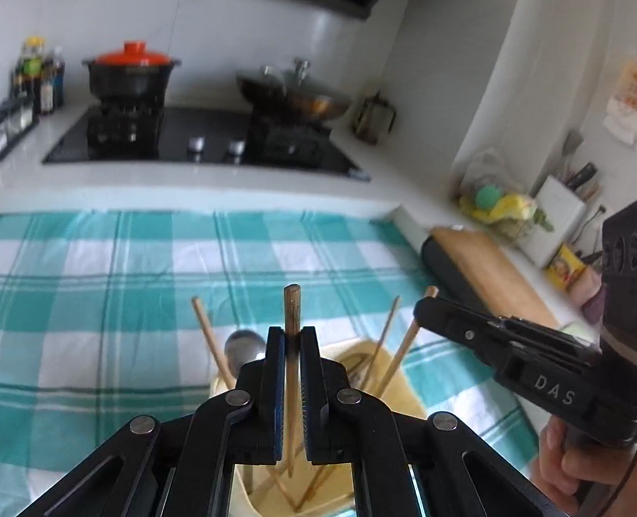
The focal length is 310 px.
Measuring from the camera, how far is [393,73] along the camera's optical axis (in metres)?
0.97

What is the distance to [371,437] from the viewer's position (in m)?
0.07

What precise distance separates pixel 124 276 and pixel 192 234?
140mm

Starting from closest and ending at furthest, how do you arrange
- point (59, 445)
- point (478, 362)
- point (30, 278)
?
point (59, 445), point (30, 278), point (478, 362)

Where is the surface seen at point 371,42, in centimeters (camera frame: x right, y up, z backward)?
(21.4, 78.9, -92.4)

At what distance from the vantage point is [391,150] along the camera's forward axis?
3.361ft

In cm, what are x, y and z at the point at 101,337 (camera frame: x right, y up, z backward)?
(-25.0, -9.4, -28.8)

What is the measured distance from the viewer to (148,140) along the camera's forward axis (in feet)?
1.86

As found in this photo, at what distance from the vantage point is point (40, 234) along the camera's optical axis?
1.129 feet

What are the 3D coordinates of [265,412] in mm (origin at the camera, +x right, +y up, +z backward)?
(-13, -41, -74)

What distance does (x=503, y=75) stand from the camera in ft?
2.10

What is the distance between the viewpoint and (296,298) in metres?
0.13

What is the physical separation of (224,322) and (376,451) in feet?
1.11

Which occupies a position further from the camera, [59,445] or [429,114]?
[429,114]

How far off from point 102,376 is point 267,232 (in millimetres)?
363

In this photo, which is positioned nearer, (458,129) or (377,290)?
(377,290)

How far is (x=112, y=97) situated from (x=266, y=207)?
44.8 cm

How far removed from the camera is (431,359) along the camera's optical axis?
43.7 centimetres

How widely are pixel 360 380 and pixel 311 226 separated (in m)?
0.38

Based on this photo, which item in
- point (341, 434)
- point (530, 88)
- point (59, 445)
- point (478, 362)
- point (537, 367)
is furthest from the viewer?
point (530, 88)

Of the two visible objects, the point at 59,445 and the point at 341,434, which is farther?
the point at 59,445

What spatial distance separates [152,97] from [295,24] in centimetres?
55.1

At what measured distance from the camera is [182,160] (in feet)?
1.78
